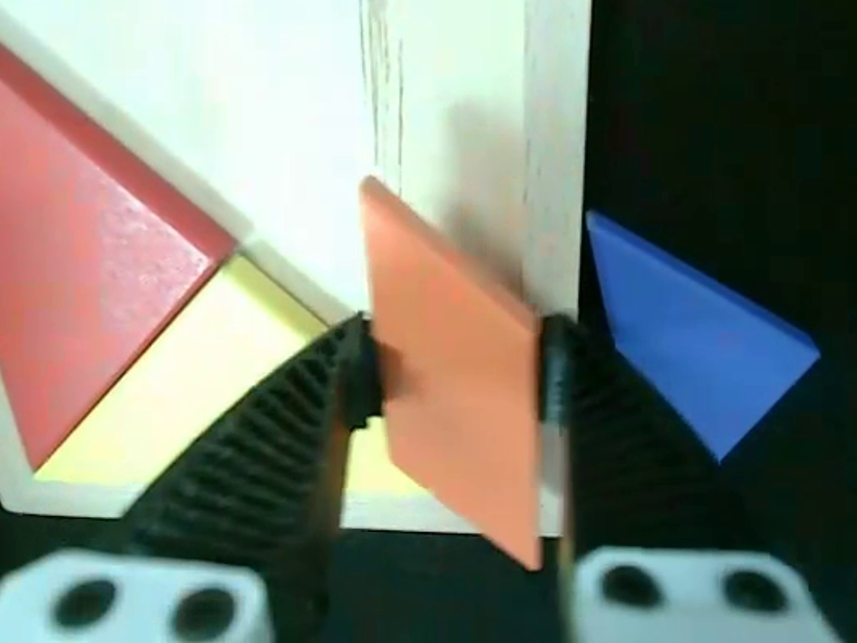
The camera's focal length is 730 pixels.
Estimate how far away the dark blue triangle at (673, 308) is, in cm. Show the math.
Actual span: about 4.9 cm
Endpoints: (586, 221), (772, 407)
Apparent span = sqrt((772 - 586)^2 + (407 - 221)^2) = 263 px
Distance from the camera = focal length * actual span / apparent span = 730 * 4.9 / 263 = 13.6 cm
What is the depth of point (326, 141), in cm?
12.6
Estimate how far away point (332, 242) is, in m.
0.13
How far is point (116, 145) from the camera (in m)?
0.13
